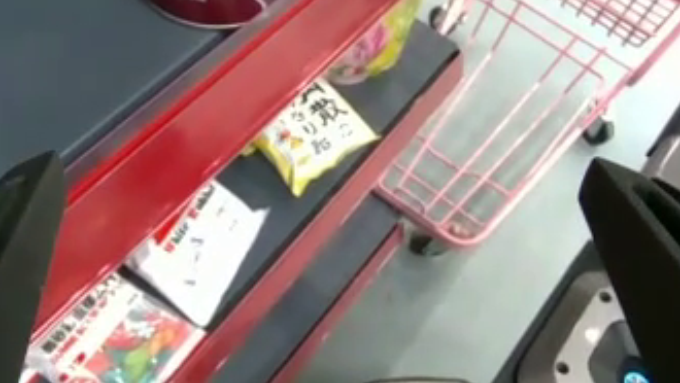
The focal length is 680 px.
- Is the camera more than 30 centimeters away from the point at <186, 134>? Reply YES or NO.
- NO.
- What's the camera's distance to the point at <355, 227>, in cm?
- 119.2 centimeters.
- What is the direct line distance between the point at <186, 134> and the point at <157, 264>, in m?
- 0.386 meters.
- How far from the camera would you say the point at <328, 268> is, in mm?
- 1139 millimeters.
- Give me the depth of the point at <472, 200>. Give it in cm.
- 138.0 centimeters.
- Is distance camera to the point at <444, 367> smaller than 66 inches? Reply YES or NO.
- YES.
